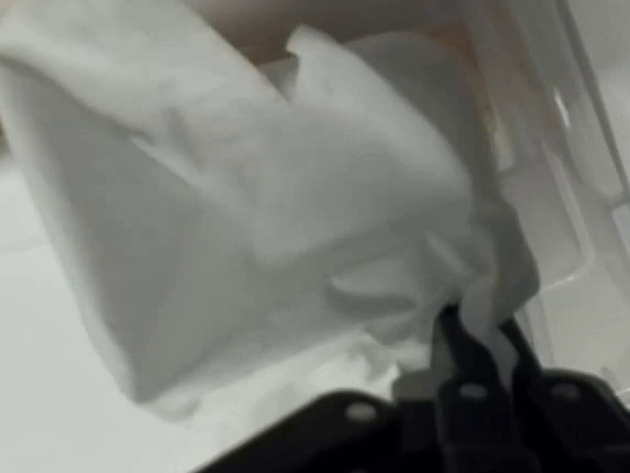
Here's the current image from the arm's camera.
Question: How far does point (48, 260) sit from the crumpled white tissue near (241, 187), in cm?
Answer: 6.1

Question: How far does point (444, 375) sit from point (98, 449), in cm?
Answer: 13.4

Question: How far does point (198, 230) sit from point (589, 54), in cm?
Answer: 18.7

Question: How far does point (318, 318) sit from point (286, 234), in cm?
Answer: 1.9

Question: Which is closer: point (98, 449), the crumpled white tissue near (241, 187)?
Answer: crumpled white tissue near (241, 187)

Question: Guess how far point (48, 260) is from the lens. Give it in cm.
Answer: 20.2

